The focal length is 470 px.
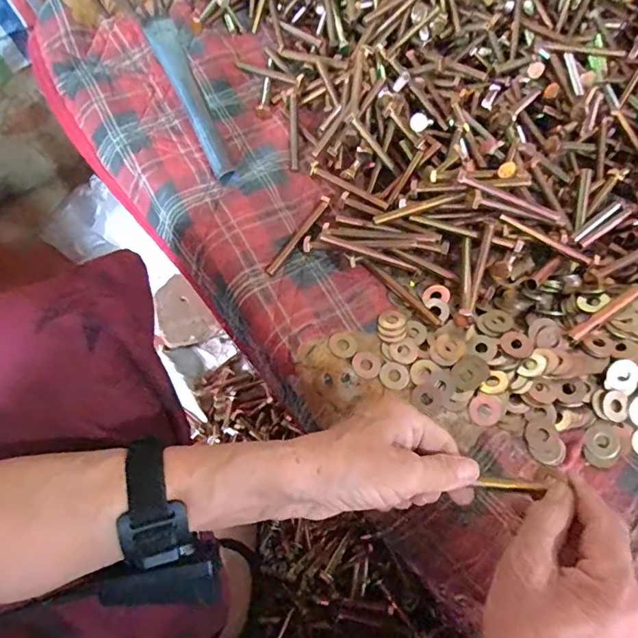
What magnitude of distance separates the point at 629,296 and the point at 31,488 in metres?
0.457

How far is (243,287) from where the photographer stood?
430 mm

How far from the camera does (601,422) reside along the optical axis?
0.373 meters

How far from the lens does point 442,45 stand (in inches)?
23.62

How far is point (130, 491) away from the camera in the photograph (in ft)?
0.846

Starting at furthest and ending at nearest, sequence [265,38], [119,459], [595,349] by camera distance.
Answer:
1. [265,38]
2. [595,349]
3. [119,459]

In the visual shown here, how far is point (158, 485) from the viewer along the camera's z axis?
0.860 ft

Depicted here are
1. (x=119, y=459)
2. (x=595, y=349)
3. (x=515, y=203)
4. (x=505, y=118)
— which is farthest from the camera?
(x=505, y=118)

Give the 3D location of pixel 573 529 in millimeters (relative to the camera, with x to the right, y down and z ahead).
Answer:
(150, 124, 276)

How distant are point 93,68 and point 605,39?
61.0cm

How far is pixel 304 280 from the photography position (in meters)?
0.437

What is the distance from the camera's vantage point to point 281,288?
1.404 ft

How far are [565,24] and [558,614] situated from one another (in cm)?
65.2

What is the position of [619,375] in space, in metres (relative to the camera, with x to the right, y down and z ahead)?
(0.244, 0.046, 0.380)

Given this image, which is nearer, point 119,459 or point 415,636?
point 119,459

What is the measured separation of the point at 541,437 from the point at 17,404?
0.370 meters

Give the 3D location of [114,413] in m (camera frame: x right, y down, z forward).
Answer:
(-0.137, 0.064, 0.314)

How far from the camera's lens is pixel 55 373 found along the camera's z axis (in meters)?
0.287

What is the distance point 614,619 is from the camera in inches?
9.02

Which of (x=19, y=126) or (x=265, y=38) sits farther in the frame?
(x=19, y=126)

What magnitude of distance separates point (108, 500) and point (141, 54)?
0.534 meters

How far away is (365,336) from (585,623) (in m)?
0.245

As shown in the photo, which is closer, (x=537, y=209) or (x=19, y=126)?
(x=537, y=209)
